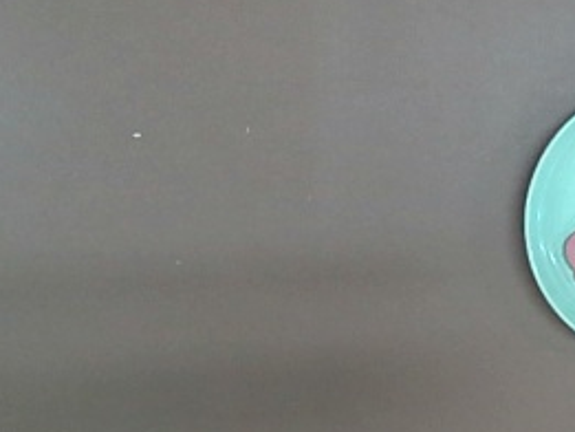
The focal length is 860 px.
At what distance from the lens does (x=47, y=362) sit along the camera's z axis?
683 mm

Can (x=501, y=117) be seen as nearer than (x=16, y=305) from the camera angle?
Yes

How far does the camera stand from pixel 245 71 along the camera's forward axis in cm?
63.5

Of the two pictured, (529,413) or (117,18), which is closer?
(529,413)

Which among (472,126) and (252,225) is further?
(252,225)

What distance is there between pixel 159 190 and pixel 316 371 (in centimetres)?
17.6

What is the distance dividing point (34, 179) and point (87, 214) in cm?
4.7

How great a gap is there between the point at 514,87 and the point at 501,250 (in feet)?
0.39

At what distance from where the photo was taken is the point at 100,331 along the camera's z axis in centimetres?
67.3

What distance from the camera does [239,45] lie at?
24.99 inches

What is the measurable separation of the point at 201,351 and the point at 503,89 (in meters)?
0.30

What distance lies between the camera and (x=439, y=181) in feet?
2.01

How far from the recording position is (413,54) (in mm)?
609

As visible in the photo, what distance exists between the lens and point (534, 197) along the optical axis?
22.74 inches

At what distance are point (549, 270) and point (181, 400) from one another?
291mm

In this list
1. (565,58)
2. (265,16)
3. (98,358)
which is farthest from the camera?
(98,358)

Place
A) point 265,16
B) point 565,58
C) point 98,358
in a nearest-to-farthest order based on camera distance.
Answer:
point 565,58
point 265,16
point 98,358

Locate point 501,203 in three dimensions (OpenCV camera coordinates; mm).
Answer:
(155, -9, 604)

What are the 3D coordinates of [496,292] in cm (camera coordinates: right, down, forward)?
(15.3, 5.6, 60.9)

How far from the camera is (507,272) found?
1.988 ft

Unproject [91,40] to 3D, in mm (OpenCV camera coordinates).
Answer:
(-139, -128, 657)

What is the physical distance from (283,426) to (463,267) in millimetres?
181

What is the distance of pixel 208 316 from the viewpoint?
0.65 m
